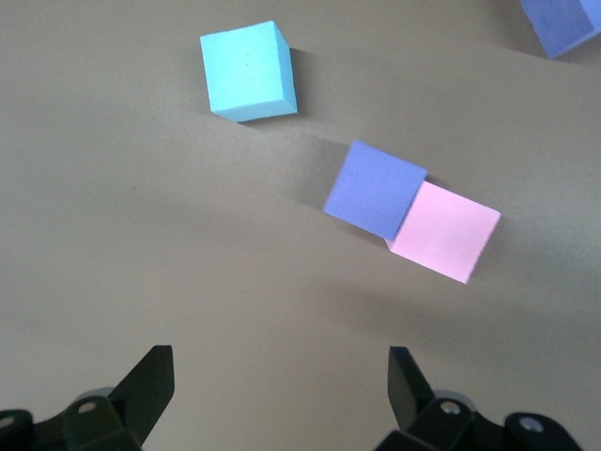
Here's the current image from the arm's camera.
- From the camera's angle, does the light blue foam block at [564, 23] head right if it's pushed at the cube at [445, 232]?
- No.
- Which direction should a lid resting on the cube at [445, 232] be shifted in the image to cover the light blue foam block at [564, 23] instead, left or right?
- Right.
